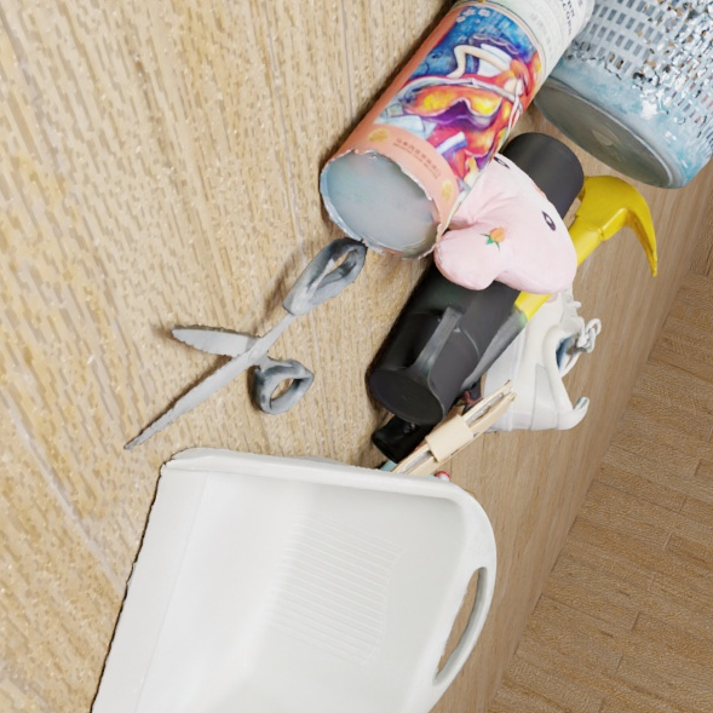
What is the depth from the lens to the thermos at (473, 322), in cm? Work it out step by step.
Edges: (569, 148), (396, 417)
Physical span across the view ≈ 23.1 cm
Span in pixels = sqrt((569 - 396)^2 + (417 - 148)^2) = 320 px
Focal length ≈ 1110 px
Depth = focal length * physical span / span in pixels = 1110 * 23.1 / 320 = 80.1 cm
